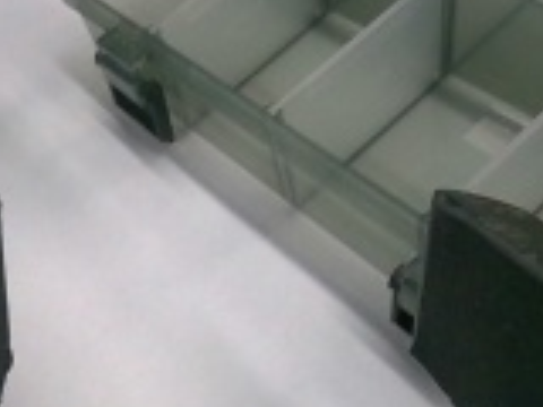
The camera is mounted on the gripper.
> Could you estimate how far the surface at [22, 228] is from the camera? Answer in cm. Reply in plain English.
22.6 cm from the camera.
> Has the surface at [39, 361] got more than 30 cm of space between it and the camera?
nope
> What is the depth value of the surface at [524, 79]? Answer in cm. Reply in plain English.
Estimated at 21.0 cm.
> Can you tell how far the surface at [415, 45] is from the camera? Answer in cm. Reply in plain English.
Roughly 21.1 cm.
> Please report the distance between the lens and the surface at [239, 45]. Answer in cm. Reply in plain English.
Around 23.3 cm.
